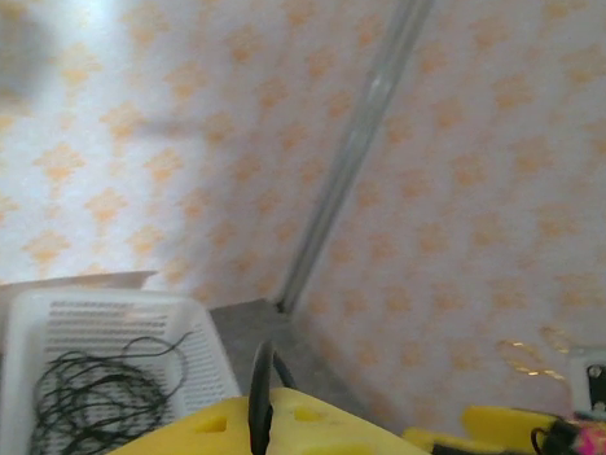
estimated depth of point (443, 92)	0.794 metres
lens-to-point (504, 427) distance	0.378 metres
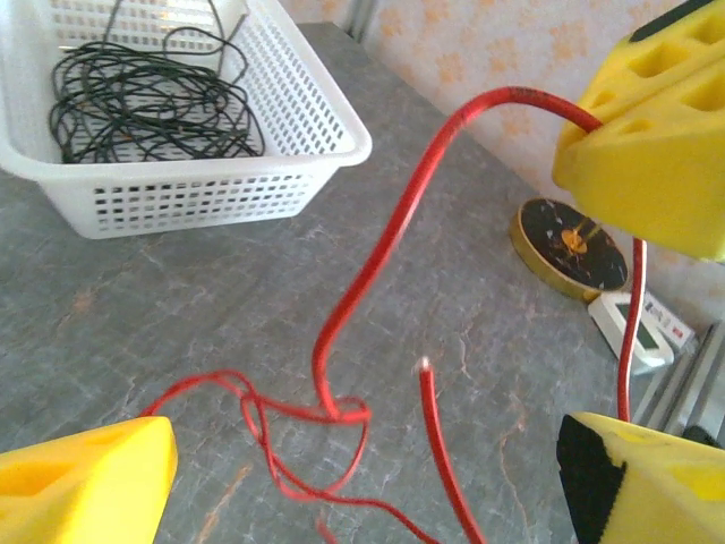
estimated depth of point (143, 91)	0.471 metres
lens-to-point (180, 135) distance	0.448 metres
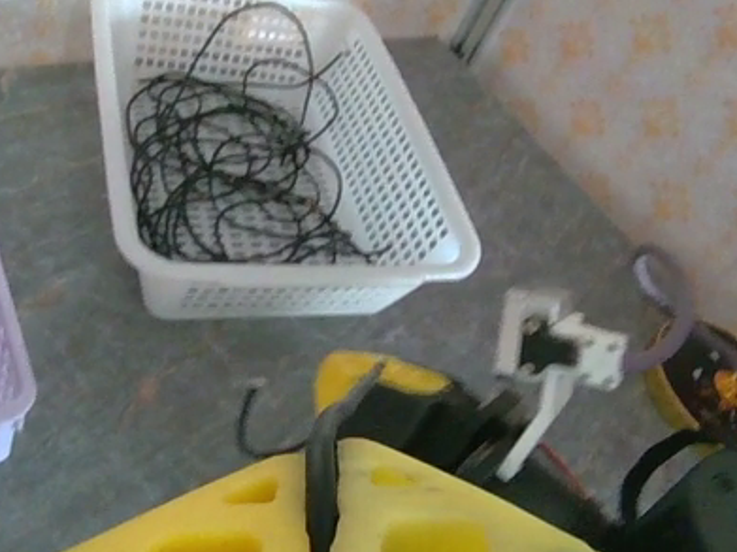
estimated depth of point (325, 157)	0.694 metres
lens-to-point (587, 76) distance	0.886 metres
